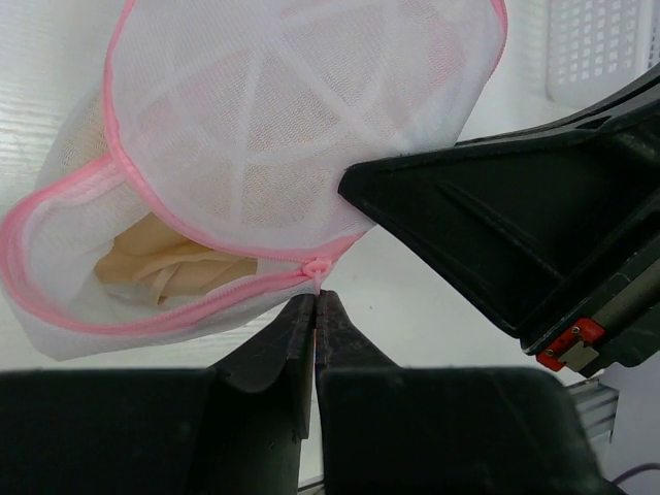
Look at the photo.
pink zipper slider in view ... Yes
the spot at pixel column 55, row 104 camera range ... 20.7 cm
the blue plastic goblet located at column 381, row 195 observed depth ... Not in view
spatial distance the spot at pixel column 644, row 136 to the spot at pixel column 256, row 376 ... 11.6 cm
